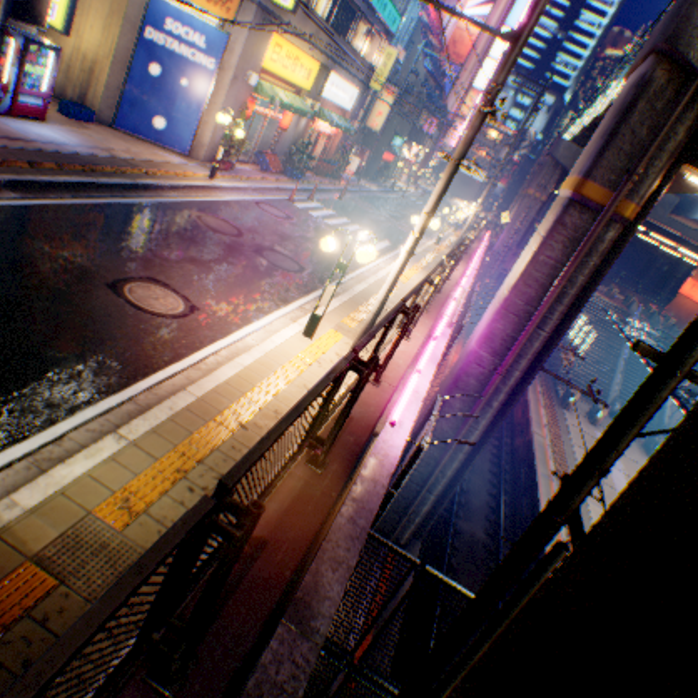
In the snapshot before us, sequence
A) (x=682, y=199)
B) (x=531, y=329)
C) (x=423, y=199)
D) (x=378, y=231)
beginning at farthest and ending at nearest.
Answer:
(x=423, y=199)
(x=682, y=199)
(x=378, y=231)
(x=531, y=329)

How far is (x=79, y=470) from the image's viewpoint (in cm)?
526

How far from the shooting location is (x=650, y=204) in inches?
495

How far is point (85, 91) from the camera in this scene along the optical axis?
1773cm

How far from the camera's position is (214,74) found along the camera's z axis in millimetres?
18426

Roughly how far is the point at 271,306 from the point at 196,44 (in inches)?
456

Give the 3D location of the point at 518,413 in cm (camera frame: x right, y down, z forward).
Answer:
(1050, 393, 3317)

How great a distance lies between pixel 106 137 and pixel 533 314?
46.3 ft

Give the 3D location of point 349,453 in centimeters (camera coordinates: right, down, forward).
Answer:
(1, 112, 580)

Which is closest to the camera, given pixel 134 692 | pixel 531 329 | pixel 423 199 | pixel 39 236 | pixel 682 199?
pixel 134 692

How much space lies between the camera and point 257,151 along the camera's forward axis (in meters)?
26.2

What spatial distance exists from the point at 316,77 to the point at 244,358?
21.7 metres

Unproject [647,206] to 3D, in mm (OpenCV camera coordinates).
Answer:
(7062, -3394, 12613)

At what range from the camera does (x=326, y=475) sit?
17.3ft

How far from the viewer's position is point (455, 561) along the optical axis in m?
18.6

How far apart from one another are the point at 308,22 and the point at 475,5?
45.8 meters

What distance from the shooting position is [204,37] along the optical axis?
17689mm

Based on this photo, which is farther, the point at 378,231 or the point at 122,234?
the point at 378,231

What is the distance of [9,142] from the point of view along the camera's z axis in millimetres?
12378

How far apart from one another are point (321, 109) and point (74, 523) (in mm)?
26793

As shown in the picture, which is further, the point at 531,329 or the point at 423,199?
the point at 423,199

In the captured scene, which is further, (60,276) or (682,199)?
(682,199)

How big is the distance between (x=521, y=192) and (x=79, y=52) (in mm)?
46403
